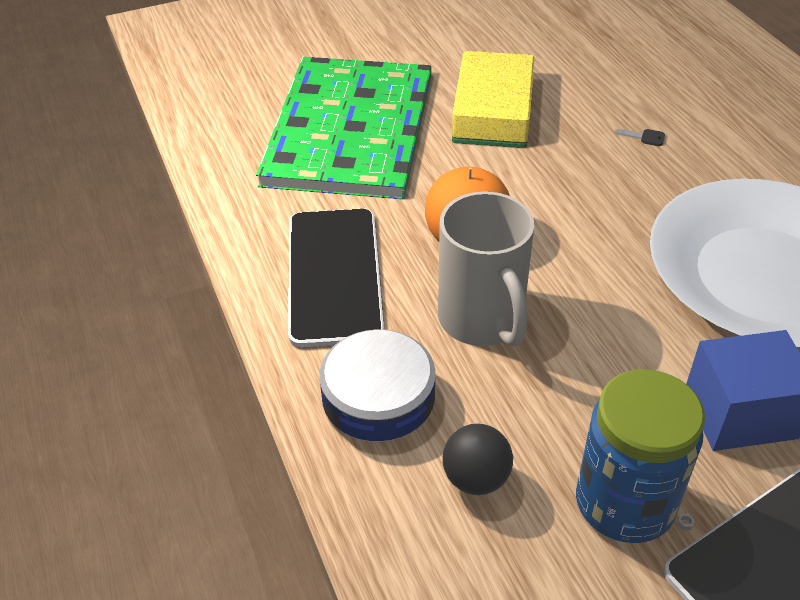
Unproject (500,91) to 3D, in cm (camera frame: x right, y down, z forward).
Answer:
(9.8, -20.4, 94.1)

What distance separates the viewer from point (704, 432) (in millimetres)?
699

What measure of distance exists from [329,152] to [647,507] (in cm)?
46.8

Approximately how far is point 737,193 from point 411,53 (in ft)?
1.29

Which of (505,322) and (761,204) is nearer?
(505,322)

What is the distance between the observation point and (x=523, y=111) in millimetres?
918

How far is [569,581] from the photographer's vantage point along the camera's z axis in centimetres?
62.0

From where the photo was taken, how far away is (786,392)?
0.65m

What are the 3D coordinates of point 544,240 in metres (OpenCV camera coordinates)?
(0.127, -0.052, 0.844)

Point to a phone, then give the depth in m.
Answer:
(332, 276), 0.805 m

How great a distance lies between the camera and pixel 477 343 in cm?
75.9

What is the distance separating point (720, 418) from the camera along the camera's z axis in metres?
0.67

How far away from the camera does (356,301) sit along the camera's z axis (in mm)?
785

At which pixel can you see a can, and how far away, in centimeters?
[377,385], 68.9 centimeters

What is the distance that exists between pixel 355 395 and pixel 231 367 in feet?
3.63

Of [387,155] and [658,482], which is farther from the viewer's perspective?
[387,155]

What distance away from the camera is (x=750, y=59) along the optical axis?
3.408 feet

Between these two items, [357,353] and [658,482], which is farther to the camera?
[357,353]

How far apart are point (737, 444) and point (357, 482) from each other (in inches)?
10.73
